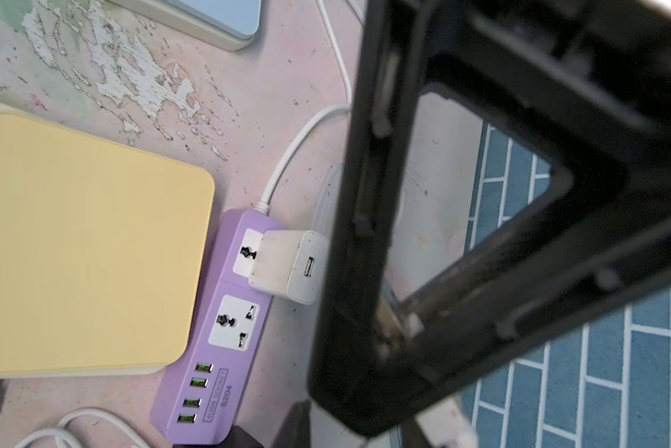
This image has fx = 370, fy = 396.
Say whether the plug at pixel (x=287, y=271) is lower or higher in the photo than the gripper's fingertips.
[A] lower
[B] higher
[B]
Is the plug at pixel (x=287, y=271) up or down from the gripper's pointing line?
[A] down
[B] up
[A]
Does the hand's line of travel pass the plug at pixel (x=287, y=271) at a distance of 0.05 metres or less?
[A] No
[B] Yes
[A]
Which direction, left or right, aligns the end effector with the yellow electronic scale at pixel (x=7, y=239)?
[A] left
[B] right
[A]
